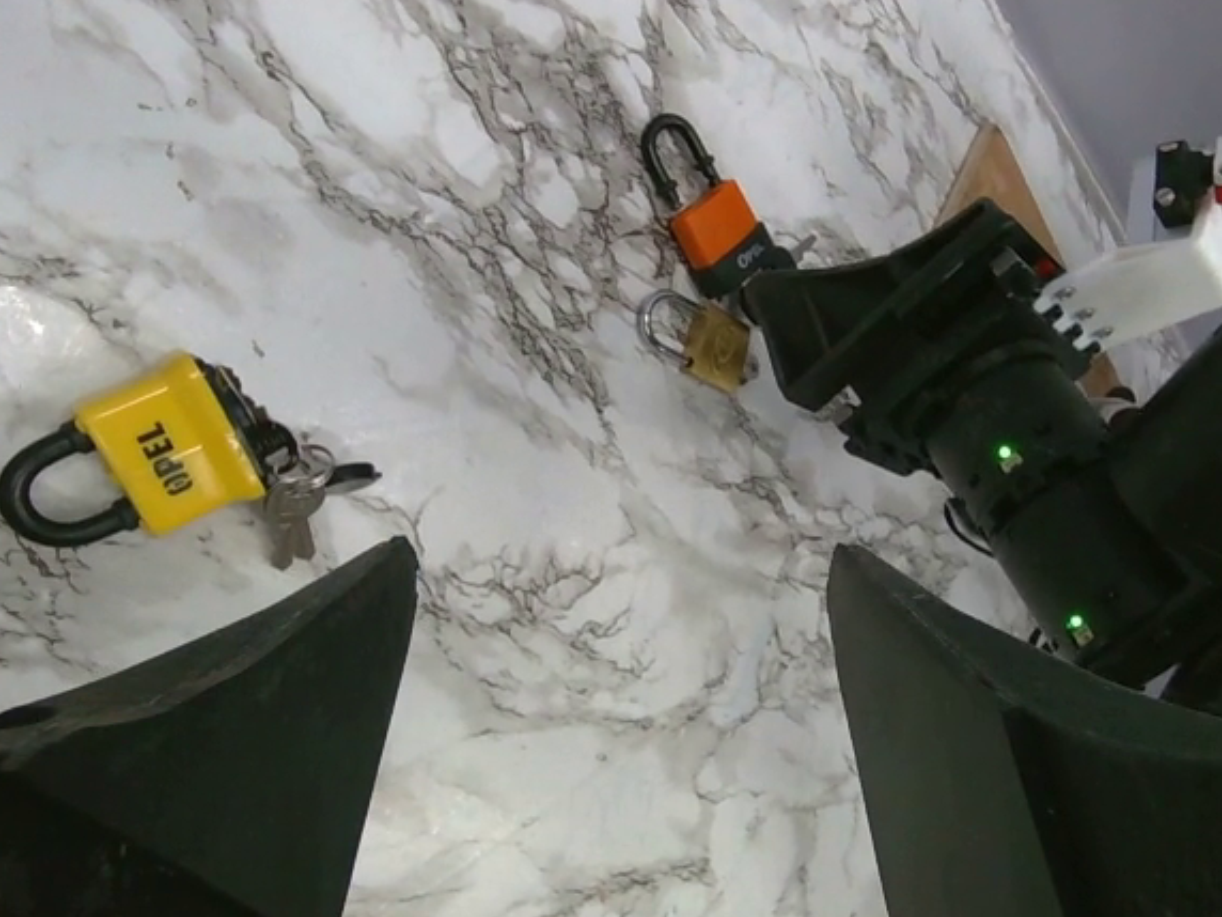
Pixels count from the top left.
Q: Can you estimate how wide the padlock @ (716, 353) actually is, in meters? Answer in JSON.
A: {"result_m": 0.036}
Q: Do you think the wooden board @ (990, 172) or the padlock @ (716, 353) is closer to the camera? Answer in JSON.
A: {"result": "padlock"}
